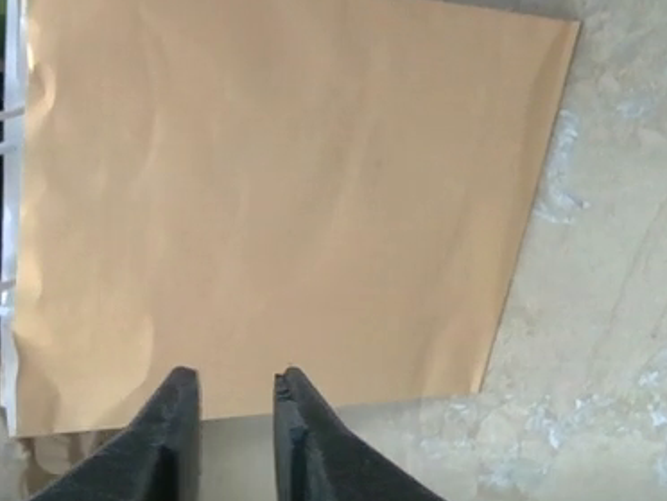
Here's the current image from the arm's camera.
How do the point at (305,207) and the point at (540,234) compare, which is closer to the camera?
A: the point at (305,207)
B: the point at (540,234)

A

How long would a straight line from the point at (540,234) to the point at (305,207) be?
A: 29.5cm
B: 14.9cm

B

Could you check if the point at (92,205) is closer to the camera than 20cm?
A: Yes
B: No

B

